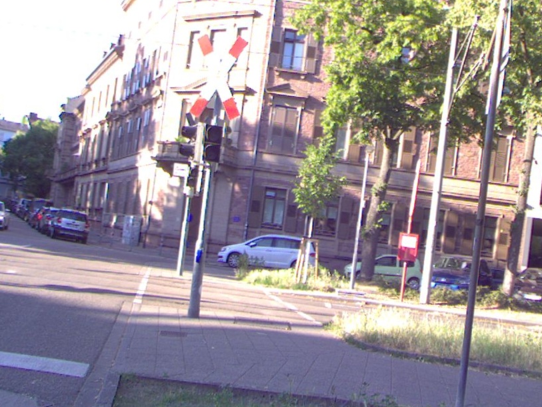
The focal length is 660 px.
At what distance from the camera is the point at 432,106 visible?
21.8 m

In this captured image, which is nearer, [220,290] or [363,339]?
[363,339]

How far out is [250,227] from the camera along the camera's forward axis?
32.8 m

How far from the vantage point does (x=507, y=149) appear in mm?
32635

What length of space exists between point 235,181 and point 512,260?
1699 cm

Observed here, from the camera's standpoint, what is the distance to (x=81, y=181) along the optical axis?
202 feet

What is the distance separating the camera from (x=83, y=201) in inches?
2326

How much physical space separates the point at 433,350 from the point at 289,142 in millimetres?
24993

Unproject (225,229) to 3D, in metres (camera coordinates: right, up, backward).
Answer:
(-2.26, -1.25, -33.36)

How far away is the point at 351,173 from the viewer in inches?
1292

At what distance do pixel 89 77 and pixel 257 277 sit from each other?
45370 mm

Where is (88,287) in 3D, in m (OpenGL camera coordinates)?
(-3.38, -1.52, -12.46)

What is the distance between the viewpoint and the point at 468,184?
32545 mm

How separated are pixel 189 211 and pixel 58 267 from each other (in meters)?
18.5

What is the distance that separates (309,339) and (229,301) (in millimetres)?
4338

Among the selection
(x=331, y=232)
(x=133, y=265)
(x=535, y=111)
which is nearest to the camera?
(x=535, y=111)

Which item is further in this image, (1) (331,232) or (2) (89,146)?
(2) (89,146)

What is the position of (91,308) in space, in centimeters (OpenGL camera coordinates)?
(-266, -151, -990)

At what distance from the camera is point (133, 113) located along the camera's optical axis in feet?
144

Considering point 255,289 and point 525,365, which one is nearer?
point 525,365

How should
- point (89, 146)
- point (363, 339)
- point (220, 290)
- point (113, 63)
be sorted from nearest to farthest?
point (363, 339) → point (220, 290) → point (113, 63) → point (89, 146)

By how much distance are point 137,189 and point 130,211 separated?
5.67ft

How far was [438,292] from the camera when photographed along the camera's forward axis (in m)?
19.7
